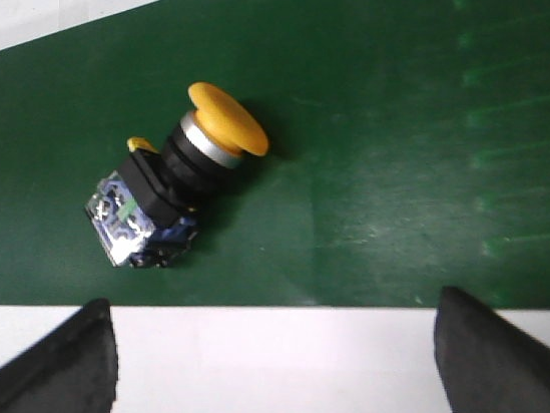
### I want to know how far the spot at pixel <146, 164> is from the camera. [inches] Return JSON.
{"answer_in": 8.0}

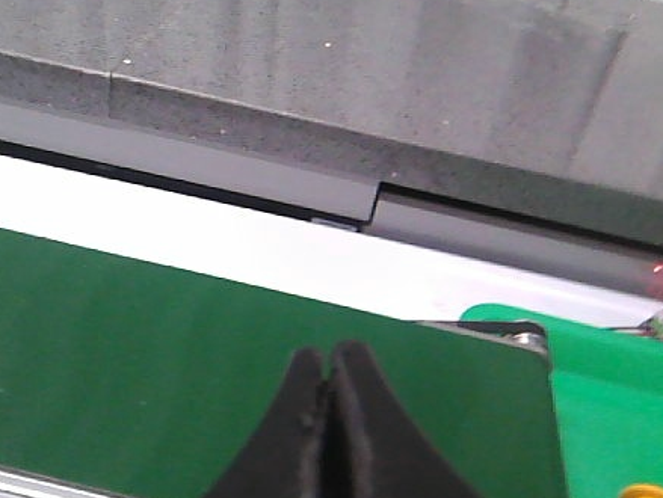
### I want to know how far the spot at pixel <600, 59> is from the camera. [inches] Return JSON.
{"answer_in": 31.9}

